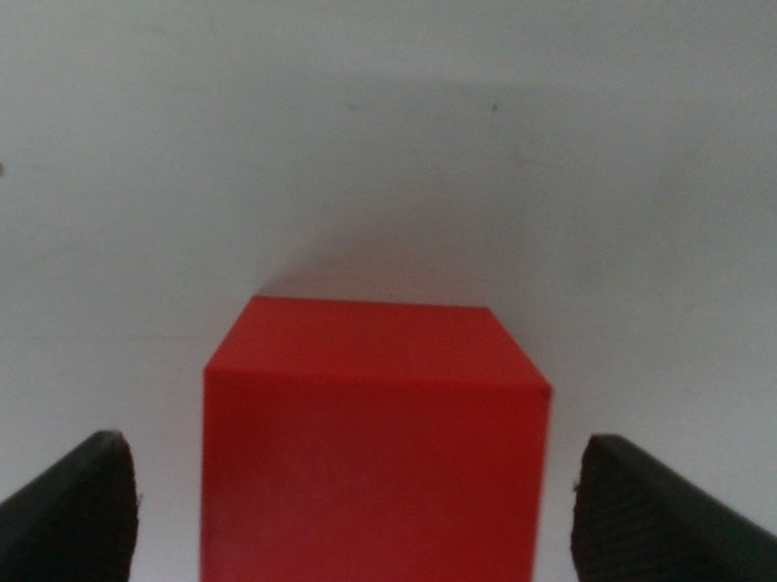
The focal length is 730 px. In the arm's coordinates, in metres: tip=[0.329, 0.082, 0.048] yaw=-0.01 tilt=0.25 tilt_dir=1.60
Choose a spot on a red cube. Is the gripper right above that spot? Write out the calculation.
Red cube: at (377, 398)
Spot straight below the gripper: (350, 491)
Offset right in the image ≈ 0.004 m
Offset up in the image ≈ 0.021 m
Image right, in the arm's axes = (cos(yaw), sin(yaw)) = (cos(-0.01), sin(-0.01)) = (1.000, -0.010)
Image up, in the arm's axes = (-sin(yaw), cos(yaw)) = (0.010, 1.000)
Move = offset right × image right + offset up × image up = 0.004 × (1.000, -0.010) + 0.021 × (0.010, 1.000) = (0.004, 0.021) m
Target = tip + move = (0.329, 0.082) + (0.004, 0.021) = (0.333, 0.103) m
Distance to move = √(0.004² + 0.021²) = 0.021 m
Lined up (within 0.02 m)? 0.021 ≥ 0.02, so no
